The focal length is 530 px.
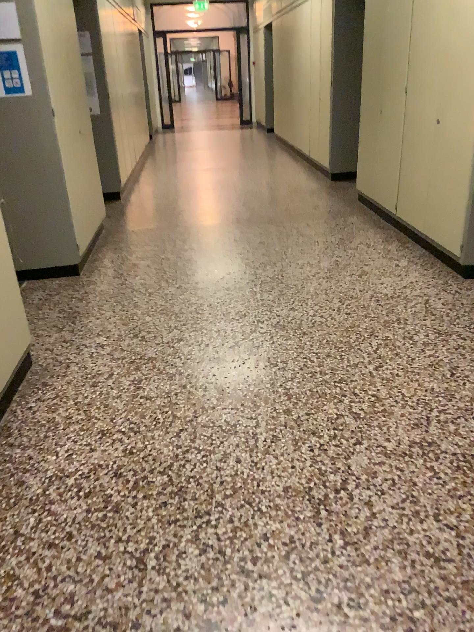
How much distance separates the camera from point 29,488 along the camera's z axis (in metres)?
1.91

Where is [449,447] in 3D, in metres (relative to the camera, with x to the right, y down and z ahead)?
(0.82, 0.53, 2.01)

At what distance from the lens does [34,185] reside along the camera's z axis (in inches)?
141

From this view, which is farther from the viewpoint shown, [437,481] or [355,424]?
[355,424]

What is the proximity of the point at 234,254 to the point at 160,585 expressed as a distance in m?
3.02

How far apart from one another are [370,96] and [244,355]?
11.1 feet

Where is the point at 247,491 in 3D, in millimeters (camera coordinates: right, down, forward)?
(39, 643, 1854)

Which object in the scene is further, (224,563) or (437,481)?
(437,481)

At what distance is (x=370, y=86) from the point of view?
495cm

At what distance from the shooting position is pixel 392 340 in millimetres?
2801

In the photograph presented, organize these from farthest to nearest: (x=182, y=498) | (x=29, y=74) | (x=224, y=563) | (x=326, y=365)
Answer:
(x=29, y=74) > (x=326, y=365) > (x=182, y=498) > (x=224, y=563)

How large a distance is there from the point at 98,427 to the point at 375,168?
375 cm

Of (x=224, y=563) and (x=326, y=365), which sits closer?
(x=224, y=563)

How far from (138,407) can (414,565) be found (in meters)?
1.30

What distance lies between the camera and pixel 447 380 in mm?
2432

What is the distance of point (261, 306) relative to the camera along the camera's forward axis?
3.31 meters

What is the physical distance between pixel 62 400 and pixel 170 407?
519 millimetres

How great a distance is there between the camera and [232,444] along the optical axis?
2102mm

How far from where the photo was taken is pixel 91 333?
3045 millimetres

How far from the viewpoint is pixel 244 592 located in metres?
1.50

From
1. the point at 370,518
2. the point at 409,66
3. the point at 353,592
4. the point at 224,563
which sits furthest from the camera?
the point at 409,66

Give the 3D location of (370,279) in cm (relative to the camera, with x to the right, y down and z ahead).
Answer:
(93, -21, 363)

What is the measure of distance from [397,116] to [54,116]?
2688 millimetres
